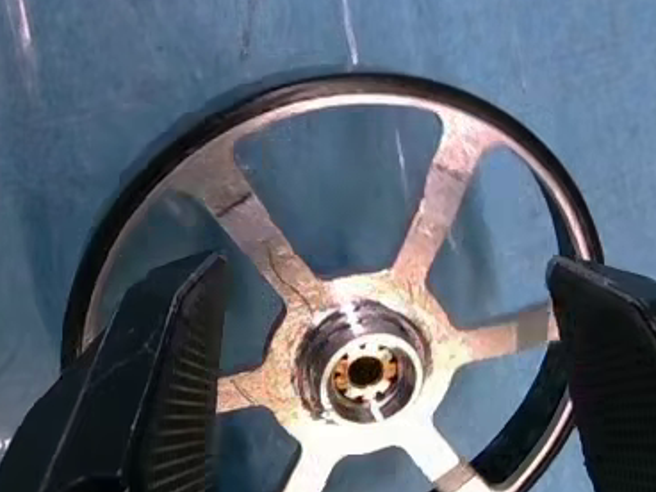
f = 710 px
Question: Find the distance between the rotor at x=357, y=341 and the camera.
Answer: Maybe 10.8 centimetres.

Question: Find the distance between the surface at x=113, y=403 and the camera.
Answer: Maybe 6.8 centimetres.

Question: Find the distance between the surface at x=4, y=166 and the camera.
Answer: Maybe 10.4 centimetres.

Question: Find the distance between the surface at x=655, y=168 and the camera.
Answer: Maybe 16.6 centimetres.

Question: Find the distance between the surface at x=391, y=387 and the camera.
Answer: Maybe 11.2 centimetres.

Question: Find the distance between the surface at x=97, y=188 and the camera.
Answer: Maybe 10.9 centimetres.

